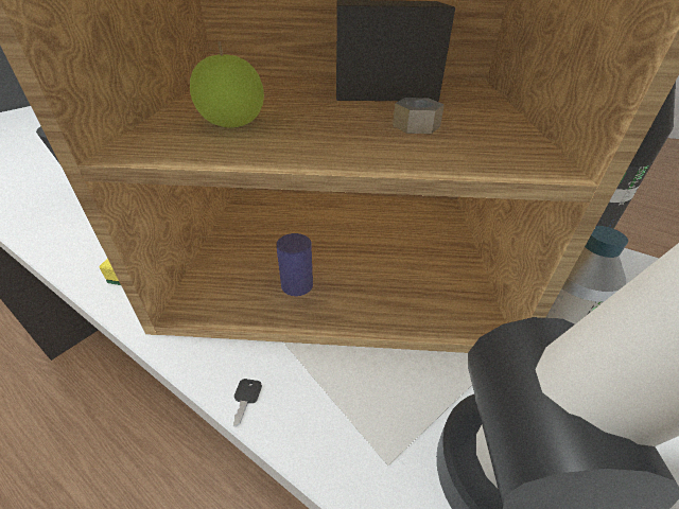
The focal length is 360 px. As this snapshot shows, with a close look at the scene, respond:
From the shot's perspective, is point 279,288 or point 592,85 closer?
point 592,85

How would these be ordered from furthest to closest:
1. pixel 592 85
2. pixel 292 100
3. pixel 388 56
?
pixel 292 100 > pixel 388 56 > pixel 592 85

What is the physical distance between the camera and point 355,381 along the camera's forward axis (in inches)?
13.48

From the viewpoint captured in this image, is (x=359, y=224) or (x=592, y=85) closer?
(x=592, y=85)

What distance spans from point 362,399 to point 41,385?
140.2 centimetres

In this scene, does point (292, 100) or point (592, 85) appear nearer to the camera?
point (592, 85)

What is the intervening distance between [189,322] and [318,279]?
0.151 meters

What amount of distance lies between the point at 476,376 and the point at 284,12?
462 millimetres

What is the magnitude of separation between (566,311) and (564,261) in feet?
0.260

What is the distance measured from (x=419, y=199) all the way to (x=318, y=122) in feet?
0.954

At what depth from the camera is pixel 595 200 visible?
254 millimetres

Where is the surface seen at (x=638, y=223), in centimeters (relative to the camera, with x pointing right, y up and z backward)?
(171.6, 18.0, -206.4)

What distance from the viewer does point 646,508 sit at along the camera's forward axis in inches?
7.40

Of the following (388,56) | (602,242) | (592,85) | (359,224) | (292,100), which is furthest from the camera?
(359,224)

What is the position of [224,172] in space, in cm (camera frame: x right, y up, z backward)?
(-8.3, 5.9, -25.9)

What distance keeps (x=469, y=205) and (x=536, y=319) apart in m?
0.323

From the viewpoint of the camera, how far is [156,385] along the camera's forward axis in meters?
1.228

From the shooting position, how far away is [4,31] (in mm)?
210

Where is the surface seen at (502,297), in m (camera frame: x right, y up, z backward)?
(0.180, -0.047, -0.396)

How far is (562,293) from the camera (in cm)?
33.6

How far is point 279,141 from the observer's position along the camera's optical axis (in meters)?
0.304

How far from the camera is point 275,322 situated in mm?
381

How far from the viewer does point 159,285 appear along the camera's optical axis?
0.382 metres
